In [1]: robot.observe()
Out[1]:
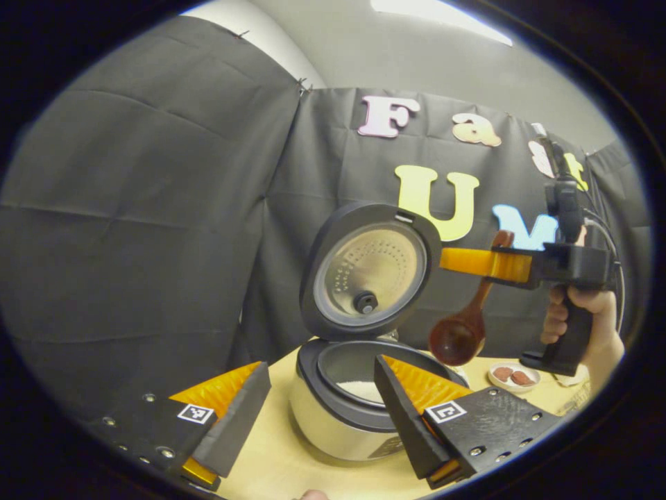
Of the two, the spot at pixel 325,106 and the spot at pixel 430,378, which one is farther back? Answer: spot at pixel 325,106
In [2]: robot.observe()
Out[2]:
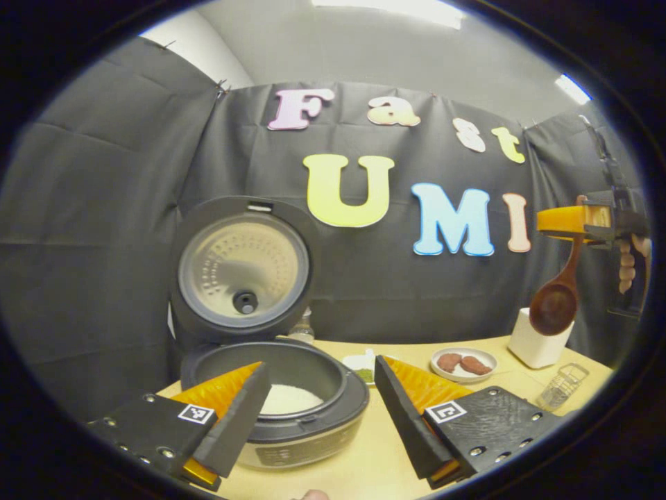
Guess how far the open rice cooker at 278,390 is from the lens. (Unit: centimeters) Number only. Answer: 36
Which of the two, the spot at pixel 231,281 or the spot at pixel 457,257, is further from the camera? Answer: spot at pixel 457,257
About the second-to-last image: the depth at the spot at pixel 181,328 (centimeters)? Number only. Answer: 56
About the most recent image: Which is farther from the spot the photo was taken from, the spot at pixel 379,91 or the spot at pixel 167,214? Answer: spot at pixel 379,91
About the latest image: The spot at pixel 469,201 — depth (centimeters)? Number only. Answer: 81
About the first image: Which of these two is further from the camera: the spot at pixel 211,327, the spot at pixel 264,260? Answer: spot at pixel 264,260
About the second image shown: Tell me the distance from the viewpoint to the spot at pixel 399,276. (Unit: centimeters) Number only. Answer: 82
